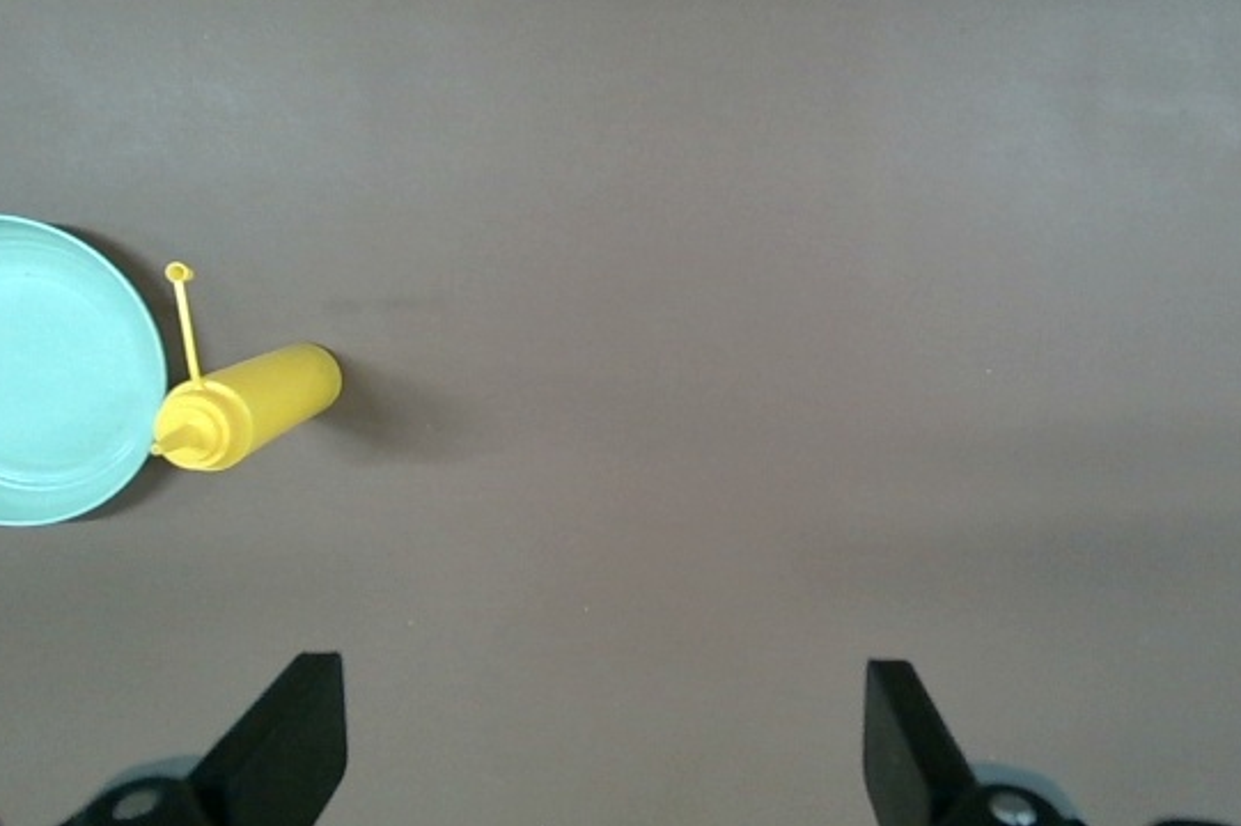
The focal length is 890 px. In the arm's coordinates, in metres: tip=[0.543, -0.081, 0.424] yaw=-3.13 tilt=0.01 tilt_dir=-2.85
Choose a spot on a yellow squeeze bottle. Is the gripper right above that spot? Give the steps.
Yellow squeeze bottle: pixel (223, 414)
Where the gripper would land: (638, 374)
Error right in the image ≈ -0.204 m
Error up in the image ≈ 0.002 m
Image right, in the arm's axes = (cos(yaw), sin(yaw)) = (cos(-3.13), sin(-3.13)) = (-1.000, -0.012)
Image up, in the arm's axes = (-sin(yaw), cos(yaw)) = (0.012, -1.000)
Move = error right * image right + error up * image up = -0.204 * (-1.000, -0.012) + 0.002 * (0.012, -1.000) = (0.204, 0.000) m
Target = tip + move = (0.543, -0.081) + (0.204, 0.000) = (0.747, -0.081) m
Distance to move = sqrt(0.204^2 + 0.000^2) = 0.204 m
Lined up (within 0.02 m)? 0.204 >= 0.02, so no
